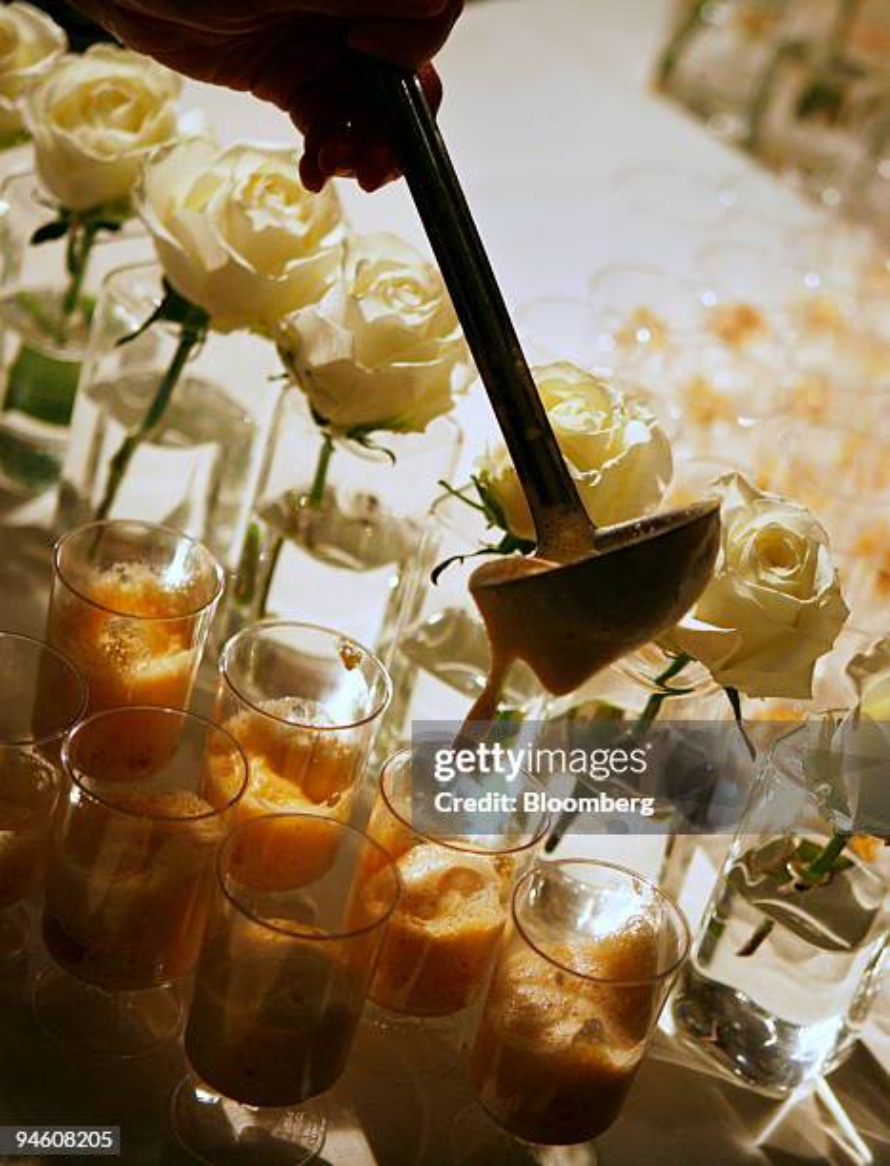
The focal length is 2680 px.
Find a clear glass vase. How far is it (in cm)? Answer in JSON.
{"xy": [187, 427], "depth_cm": 100.8}
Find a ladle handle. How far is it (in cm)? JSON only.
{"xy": [481, 313], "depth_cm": 74.5}
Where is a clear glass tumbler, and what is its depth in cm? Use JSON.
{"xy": [134, 871], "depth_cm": 76.9}
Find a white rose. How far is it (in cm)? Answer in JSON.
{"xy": [765, 597], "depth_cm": 83.2}
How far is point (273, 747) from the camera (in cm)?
82.9
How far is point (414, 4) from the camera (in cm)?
78.9
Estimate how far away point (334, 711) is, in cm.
86.3
